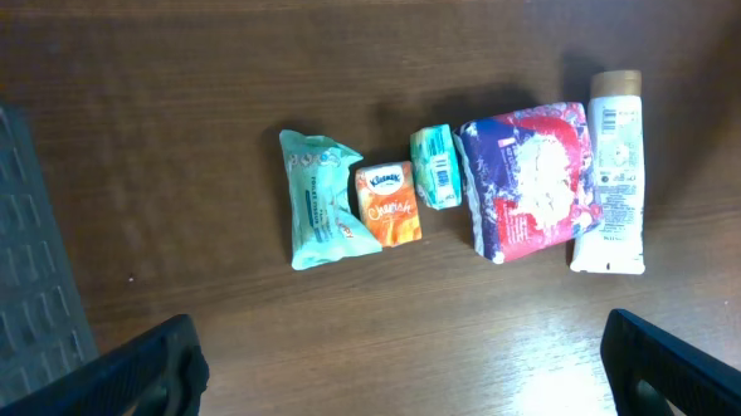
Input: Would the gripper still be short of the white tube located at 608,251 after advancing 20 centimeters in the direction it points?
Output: yep
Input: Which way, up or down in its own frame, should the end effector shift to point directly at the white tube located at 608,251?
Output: Go down.
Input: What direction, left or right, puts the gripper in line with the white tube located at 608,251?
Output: Right, no doubt.
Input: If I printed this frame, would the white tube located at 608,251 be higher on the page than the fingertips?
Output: Yep.
